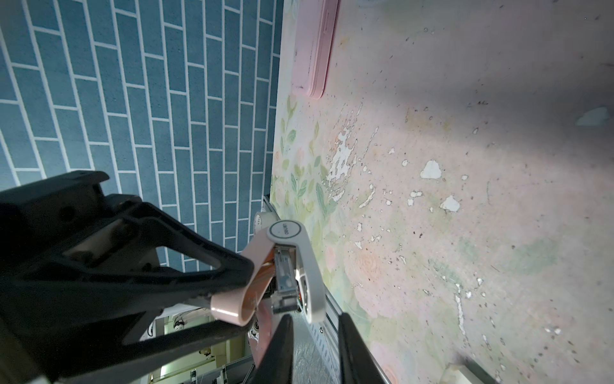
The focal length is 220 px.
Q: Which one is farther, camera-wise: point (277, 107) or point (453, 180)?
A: Point (277, 107)
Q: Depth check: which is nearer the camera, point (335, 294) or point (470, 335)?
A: Point (470, 335)
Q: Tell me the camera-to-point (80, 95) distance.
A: 45 centimeters
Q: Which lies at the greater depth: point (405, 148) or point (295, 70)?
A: Point (295, 70)
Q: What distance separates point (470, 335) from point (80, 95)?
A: 74 centimeters
